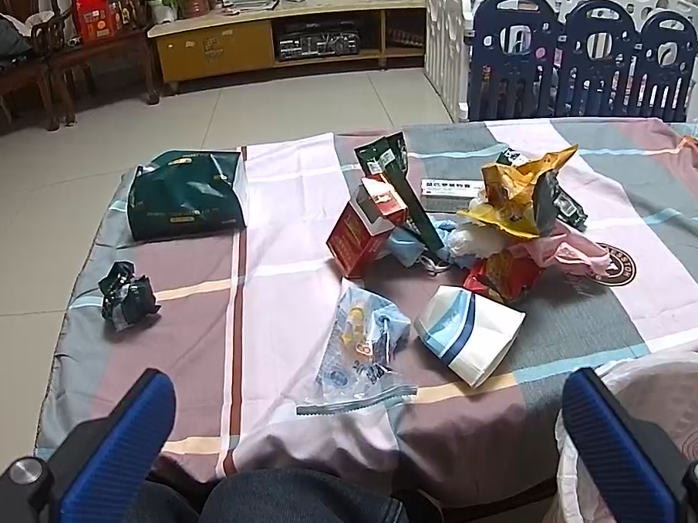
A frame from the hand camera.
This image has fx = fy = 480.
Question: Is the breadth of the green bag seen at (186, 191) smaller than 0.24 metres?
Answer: yep

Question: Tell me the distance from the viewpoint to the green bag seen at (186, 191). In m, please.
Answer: 0.563

